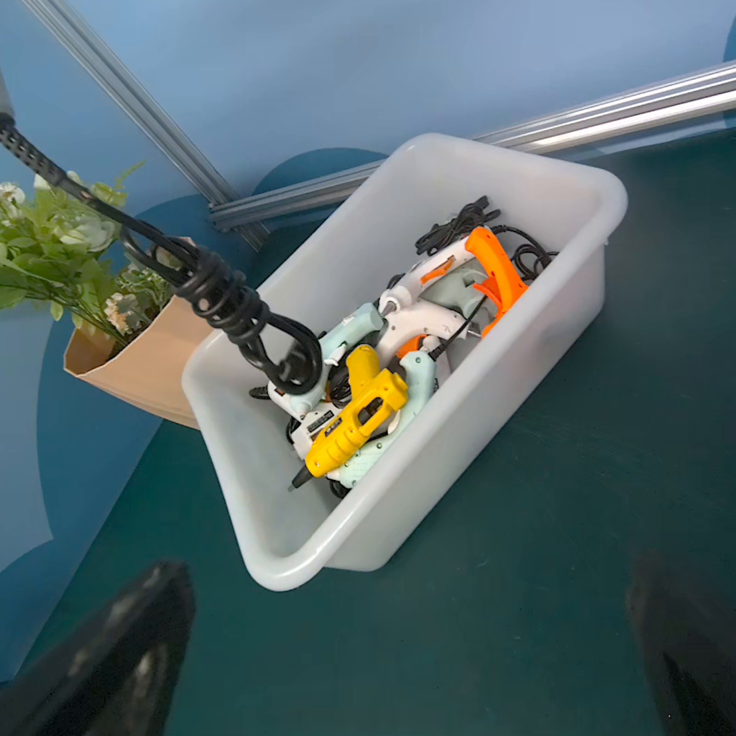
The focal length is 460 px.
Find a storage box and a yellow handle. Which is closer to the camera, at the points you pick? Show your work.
Storage box: at (352, 526), depth ≈ 31.6 cm
Yellow handle: at (380, 388), depth ≈ 41.9 cm
Compare the depths: 31.6 < 41.9
Closer: storage box
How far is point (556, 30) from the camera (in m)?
0.493
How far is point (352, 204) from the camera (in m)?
0.558
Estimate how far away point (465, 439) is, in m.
0.389
